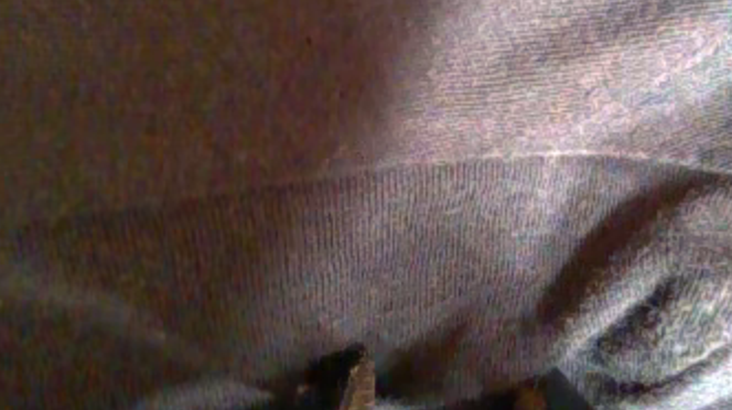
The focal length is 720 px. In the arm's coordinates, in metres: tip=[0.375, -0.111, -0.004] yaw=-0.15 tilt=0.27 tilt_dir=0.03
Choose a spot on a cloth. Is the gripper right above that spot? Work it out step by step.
Cloth: at (497, 56)
Where the gripper would land: (440, 387)
Gap right in the picture: about 0.004 m
Gap up in the picture: about 0.047 m
Picture right, in the arm's axes = (cos(yaw), sin(yaw)) = (cos(-0.15), sin(-0.15)) = (0.989, -0.149)
Picture up, in the arm's axes = (-sin(yaw), cos(yaw)) = (0.149, 0.989)
Move = gap right * picture right + gap up * picture up = 0.004 * (0.989, -0.149) + 0.047 * (0.149, 0.989) = (0.011, 0.046) m
Goal = tip + move = (0.375, -0.111) + (0.011, 0.046) = (0.386, -0.065) m
Length of the move = sqrt(0.011^2 + 0.046^2) = 0.047 m
Lined up (within 0.02 m)? 0.047 >= 0.02, so no
